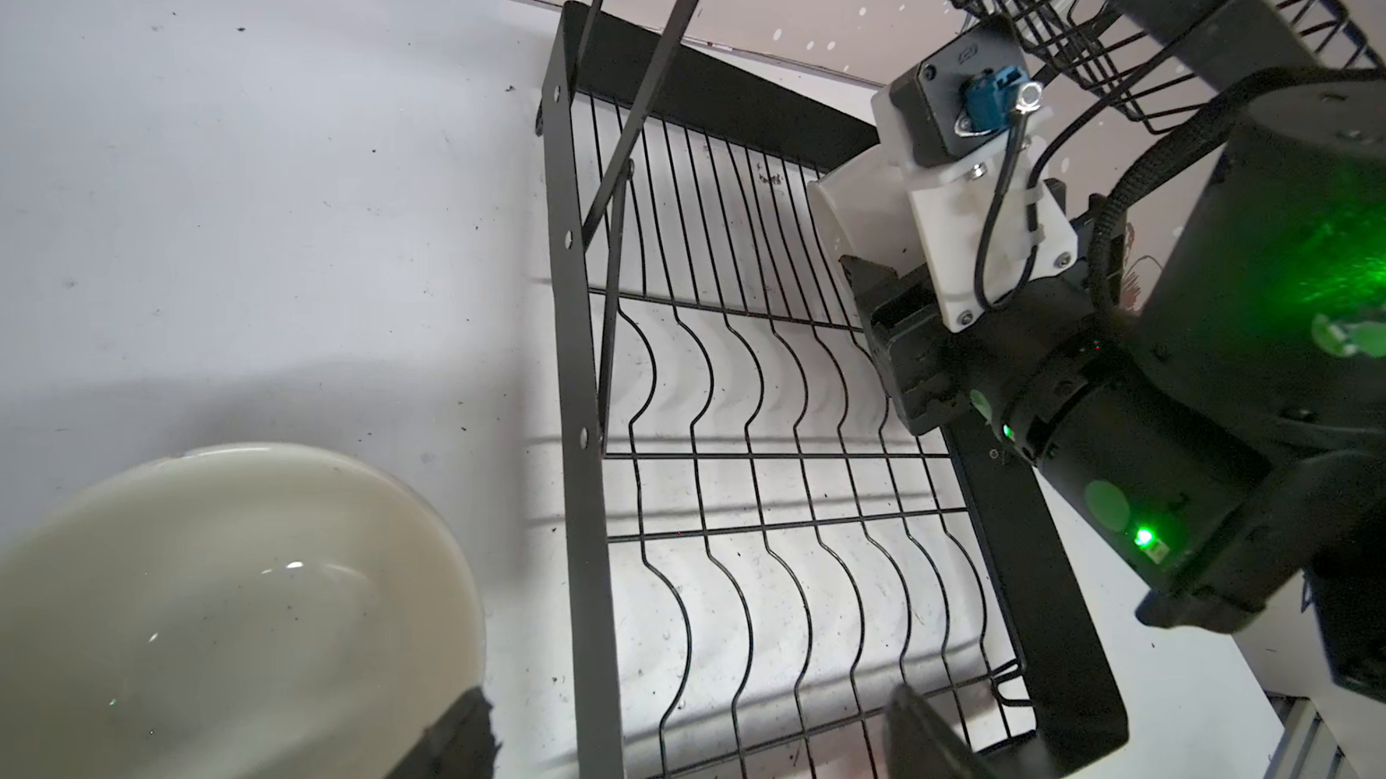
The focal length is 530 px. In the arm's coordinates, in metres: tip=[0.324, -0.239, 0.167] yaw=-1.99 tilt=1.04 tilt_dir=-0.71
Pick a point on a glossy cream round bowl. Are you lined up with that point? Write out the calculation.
Glossy cream round bowl: at (207, 652)
Spot straight below the gripper: (512, 718)
Error right in the image: about -0.102 m
Error up in the image: about 0.017 m
Image right, in the arm's axes = (cos(yaw), sin(yaw)) = (cos(-1.99), sin(-1.99)) = (-0.407, -0.913)
Image up, in the arm's axes = (-sin(yaw), cos(yaw)) = (0.913, -0.407)
Move = error right * image right + error up * image up = -0.102 * (-0.407, -0.913) + 0.017 * (0.913, -0.407) = (0.057, 0.086) m
Target = tip + move = (0.324, -0.239) + (0.057, 0.086) = (0.381, -0.153) m
Length of the move = sqrt(0.057^2 + 0.086^2) = 0.103 m
Lined up (within 0.02 m)? 0.103 >= 0.02, so no
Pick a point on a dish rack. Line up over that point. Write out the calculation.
Dish rack: at (809, 558)
Spot straight below the gripper: (512, 718)
Error right in the image: about 0.149 m
Error up in the image: about 0.073 m
Image right, in the arm's axes = (cos(yaw), sin(yaw)) = (cos(-1.99), sin(-1.99)) = (-0.407, -0.913)
Image up, in the arm's axes = (-sin(yaw), cos(yaw)) = (0.913, -0.407)
Move = error right * image right + error up * image up = 0.149 * (-0.407, -0.913) + 0.073 * (0.913, -0.407) = (0.006, -0.166) m
Target = tip + move = (0.324, -0.239) + (0.006, -0.166) = (0.330, -0.405) m
Length of the move = sqrt(0.006^2 + (-0.166)^2) = 0.166 m
Lined up already (within 0.02 m)? 0.166 >= 0.02, so no
